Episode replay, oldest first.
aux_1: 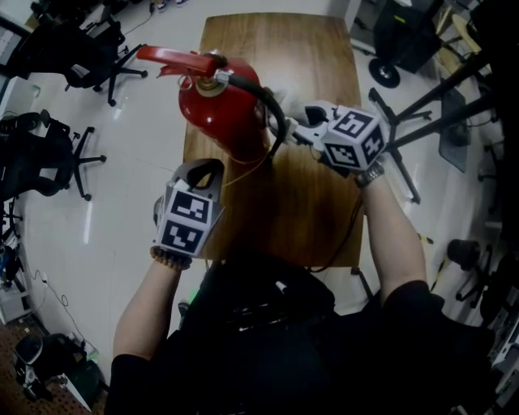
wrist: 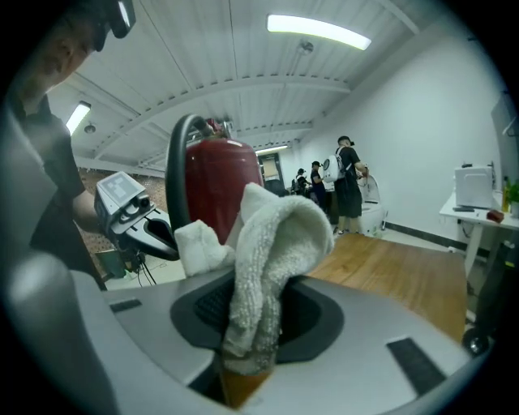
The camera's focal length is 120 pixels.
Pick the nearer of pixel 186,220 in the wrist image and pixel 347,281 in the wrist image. Pretty sure it's pixel 186,220 in the wrist image.
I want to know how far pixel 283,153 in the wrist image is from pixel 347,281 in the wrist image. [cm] ~459cm
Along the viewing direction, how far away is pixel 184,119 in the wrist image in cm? Close to 8cm.
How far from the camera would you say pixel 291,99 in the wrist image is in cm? That's 207cm.
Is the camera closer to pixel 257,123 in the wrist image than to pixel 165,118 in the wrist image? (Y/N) N
